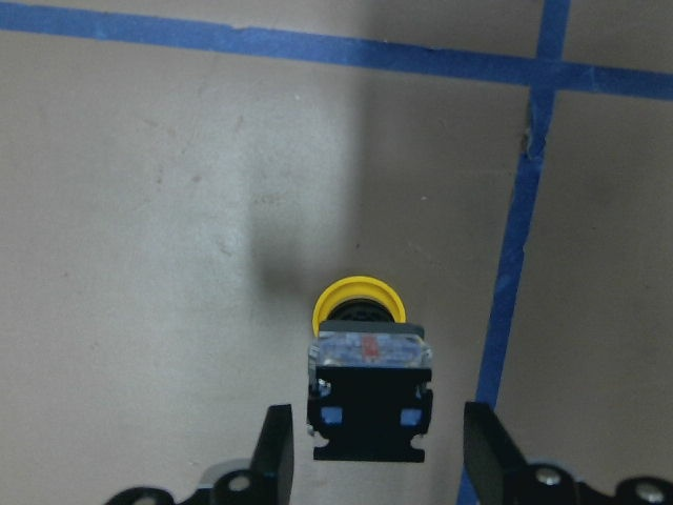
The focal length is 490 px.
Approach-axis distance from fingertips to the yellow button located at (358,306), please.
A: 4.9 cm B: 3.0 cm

B

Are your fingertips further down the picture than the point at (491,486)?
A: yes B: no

B

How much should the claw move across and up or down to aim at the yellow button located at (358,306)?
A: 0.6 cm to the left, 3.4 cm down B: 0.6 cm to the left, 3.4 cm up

B

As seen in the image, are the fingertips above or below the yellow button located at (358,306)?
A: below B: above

A

